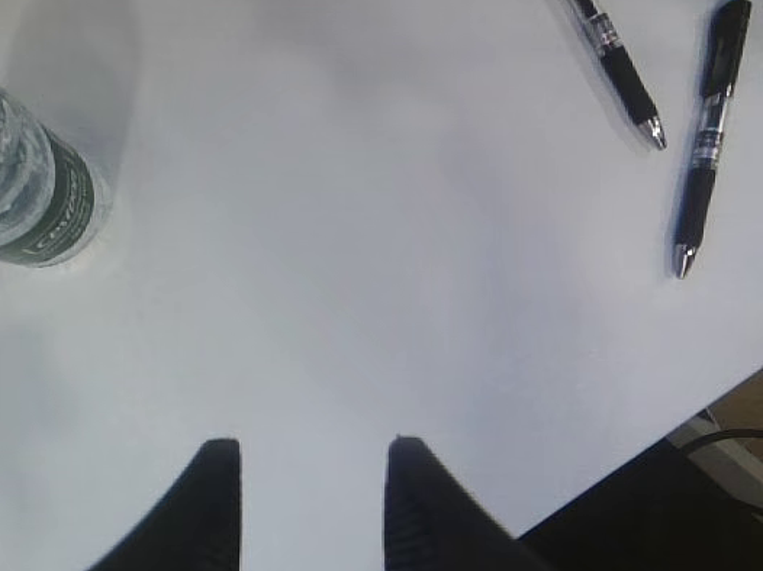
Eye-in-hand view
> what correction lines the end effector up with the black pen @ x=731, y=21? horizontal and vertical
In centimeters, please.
right: 20.7 / up: 7.4
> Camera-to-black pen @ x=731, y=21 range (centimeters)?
35.3
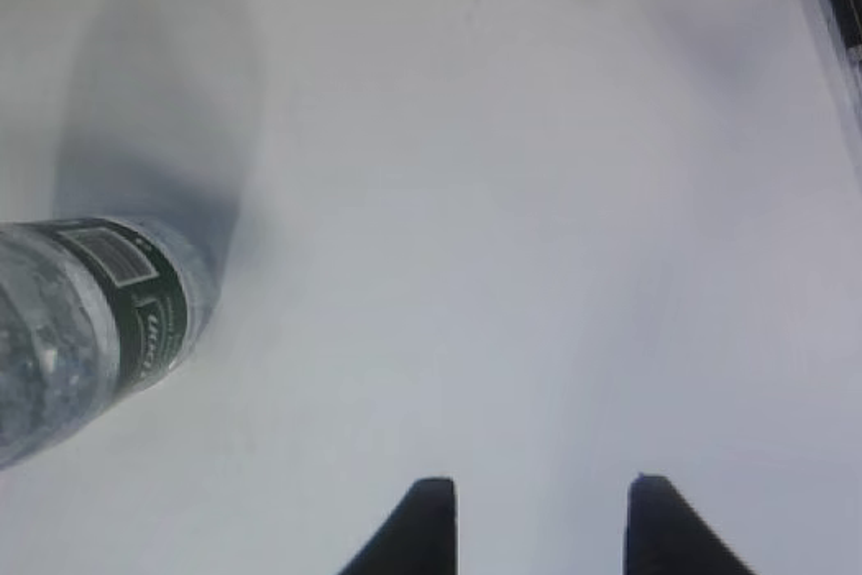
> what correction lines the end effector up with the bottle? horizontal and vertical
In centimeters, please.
left: 11.3 / up: 0.1
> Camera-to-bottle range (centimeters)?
21.5
